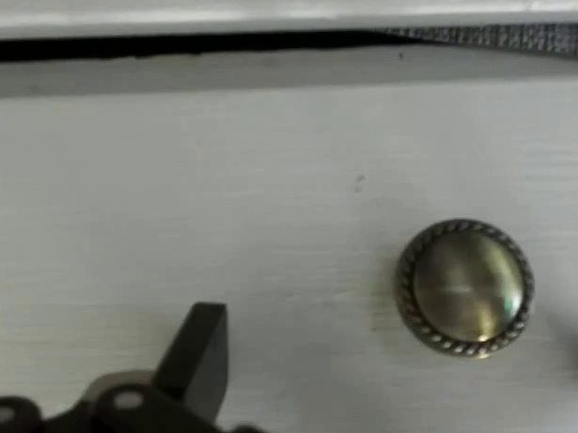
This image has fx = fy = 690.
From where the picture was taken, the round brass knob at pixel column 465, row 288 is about 0.152 m away.
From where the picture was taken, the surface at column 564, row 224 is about 0.170 m away.
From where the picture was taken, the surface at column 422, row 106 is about 0.175 m away.
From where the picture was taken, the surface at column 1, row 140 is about 0.166 m away.
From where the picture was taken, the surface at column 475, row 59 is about 0.187 m away.
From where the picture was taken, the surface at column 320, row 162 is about 0.170 m away.
